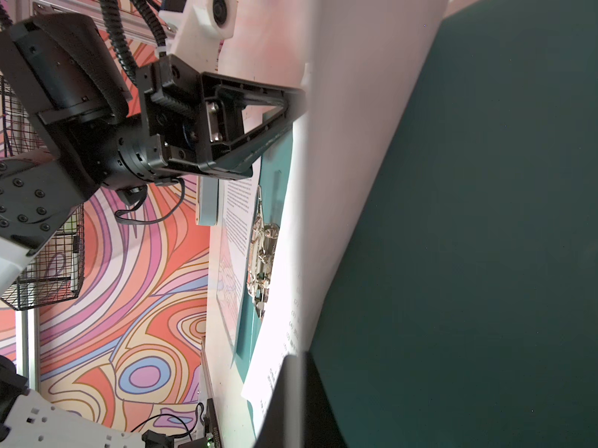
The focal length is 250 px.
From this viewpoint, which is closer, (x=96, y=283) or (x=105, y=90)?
(x=105, y=90)

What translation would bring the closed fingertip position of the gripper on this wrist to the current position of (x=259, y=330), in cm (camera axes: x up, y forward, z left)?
(-5.3, 16.6, 3.8)

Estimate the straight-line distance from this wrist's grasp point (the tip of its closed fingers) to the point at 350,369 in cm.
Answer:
5.7

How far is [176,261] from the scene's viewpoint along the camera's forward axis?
0.68m

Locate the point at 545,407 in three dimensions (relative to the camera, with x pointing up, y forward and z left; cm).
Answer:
(-4.4, 6.6, -6.4)

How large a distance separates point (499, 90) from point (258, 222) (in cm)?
22.9

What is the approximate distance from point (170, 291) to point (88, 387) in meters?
0.28

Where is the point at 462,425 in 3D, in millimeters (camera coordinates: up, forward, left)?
(-62, 83, -54)

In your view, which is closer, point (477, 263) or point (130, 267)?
point (477, 263)

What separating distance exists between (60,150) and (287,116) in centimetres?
18.0

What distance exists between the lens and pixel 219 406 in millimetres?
456

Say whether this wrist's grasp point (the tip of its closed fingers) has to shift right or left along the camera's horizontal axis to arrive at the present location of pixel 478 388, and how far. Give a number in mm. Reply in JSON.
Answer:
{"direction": "right", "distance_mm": 59}

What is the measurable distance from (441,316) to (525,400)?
28mm

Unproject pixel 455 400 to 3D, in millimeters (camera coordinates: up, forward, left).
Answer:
(-56, 86, -53)

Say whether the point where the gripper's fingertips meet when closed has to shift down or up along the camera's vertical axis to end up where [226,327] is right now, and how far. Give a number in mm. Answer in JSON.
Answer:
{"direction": "down", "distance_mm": 111}

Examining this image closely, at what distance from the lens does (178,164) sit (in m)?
0.18

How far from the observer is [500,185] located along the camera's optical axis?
0.247 feet

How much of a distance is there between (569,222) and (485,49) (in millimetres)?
54

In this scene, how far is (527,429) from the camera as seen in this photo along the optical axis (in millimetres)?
69

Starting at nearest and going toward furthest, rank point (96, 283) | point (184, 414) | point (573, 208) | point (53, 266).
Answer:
point (573, 208)
point (53, 266)
point (96, 283)
point (184, 414)

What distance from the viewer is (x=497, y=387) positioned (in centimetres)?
7.5

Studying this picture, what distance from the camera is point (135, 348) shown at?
65.5 cm

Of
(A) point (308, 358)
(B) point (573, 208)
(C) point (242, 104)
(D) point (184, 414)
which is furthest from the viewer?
(D) point (184, 414)

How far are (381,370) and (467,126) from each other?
0.329 feet

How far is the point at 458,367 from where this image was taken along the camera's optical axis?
3.37 inches

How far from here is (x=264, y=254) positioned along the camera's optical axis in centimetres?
24.4
